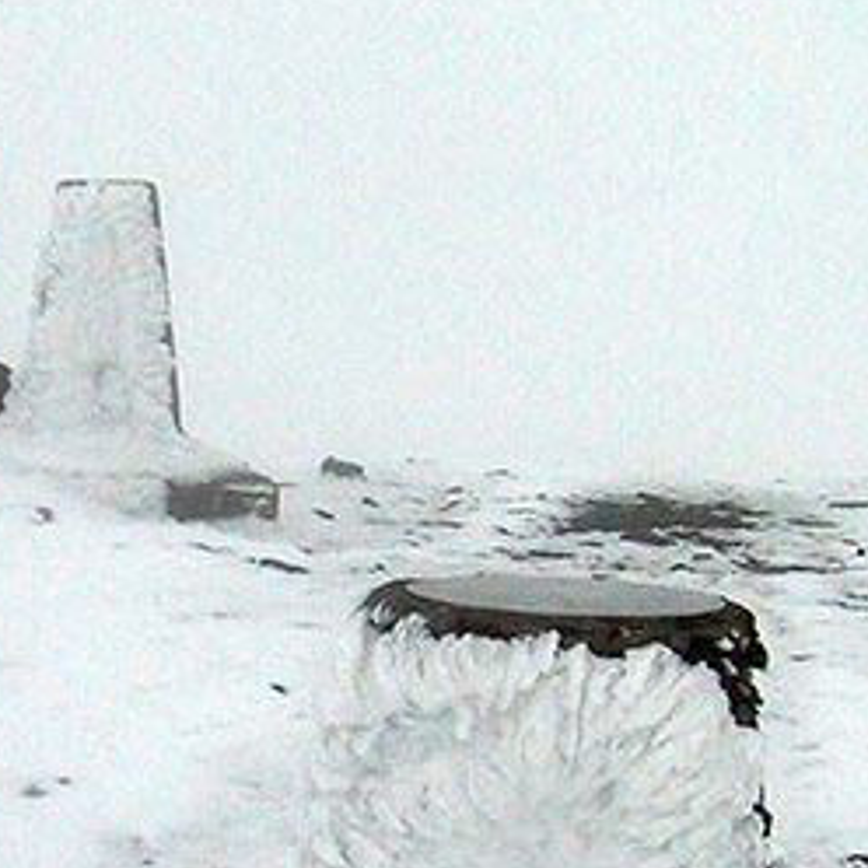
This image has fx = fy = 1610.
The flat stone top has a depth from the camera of 2.60 m.
